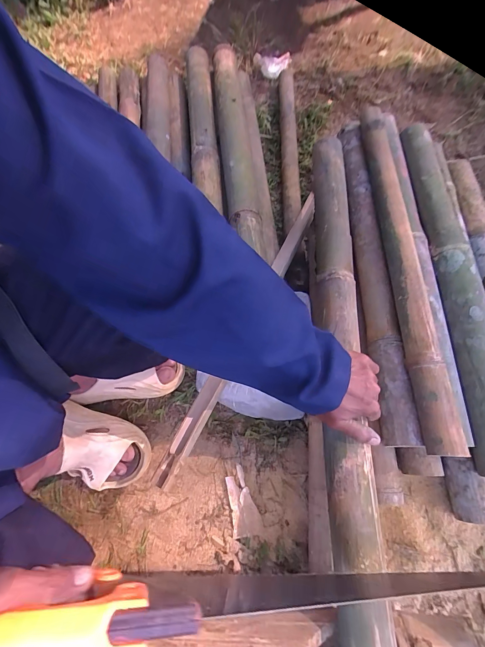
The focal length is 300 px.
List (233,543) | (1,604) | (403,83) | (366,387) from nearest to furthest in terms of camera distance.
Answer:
(1,604) → (366,387) → (233,543) → (403,83)

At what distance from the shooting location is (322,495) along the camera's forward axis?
0.450 meters

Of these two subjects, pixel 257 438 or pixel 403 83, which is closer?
pixel 257 438

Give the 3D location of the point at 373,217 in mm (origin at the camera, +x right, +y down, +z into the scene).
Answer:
(241, -196, 553)

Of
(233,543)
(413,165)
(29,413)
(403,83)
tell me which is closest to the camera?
(29,413)

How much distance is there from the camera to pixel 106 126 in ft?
0.575

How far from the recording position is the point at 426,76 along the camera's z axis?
0.727 m

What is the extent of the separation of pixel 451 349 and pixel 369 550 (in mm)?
313

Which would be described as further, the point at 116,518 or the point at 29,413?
the point at 116,518

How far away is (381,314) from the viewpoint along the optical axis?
1.628ft

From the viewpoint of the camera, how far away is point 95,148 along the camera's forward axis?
16.9cm

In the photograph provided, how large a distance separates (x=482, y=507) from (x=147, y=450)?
20.65 inches

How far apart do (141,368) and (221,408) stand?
0.565ft

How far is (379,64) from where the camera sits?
0.753 m

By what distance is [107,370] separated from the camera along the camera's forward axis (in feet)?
1.484

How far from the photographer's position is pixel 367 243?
1.806 feet

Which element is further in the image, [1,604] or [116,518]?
[116,518]

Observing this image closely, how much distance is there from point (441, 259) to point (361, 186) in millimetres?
207

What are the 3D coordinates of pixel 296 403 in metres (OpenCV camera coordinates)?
(0.069, 0.102, 0.382)

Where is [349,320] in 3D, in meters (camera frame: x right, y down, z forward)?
(0.158, -0.005, 0.443)

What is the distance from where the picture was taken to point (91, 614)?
0.216m

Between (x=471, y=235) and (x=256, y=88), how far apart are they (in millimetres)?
786

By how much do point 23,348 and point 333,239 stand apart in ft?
1.529
